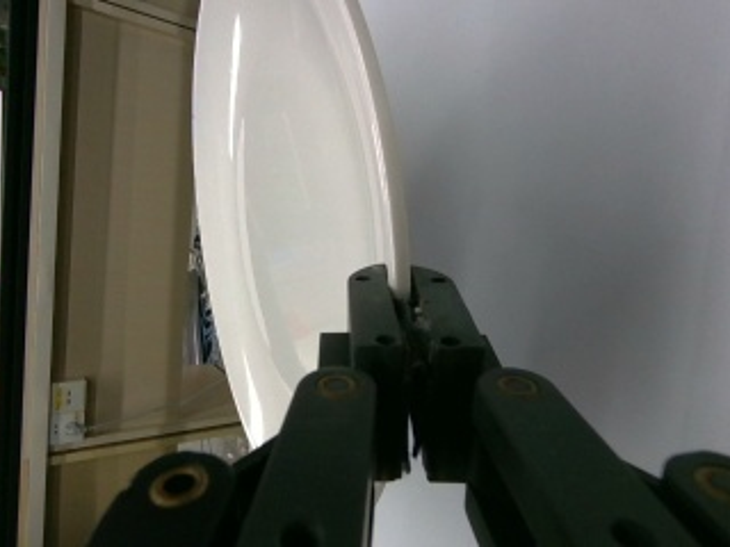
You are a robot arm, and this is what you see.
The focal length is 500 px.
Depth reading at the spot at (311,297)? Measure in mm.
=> 200 mm.
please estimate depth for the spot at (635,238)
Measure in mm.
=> The depth is 156 mm.
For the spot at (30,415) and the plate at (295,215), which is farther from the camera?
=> The spot at (30,415) is further away.
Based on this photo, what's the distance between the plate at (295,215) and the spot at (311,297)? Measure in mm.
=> Best guess: 34 mm.
